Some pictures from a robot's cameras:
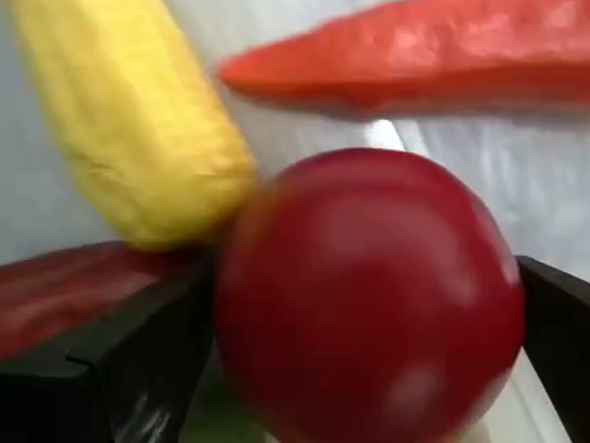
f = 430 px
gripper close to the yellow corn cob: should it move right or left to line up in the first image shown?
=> left
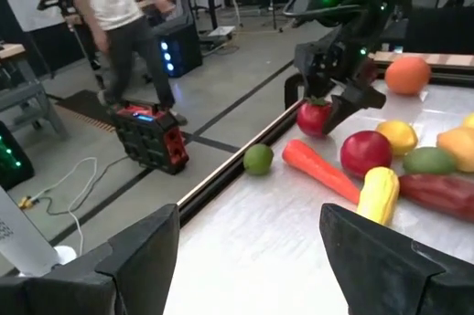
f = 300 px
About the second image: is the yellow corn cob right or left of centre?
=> right
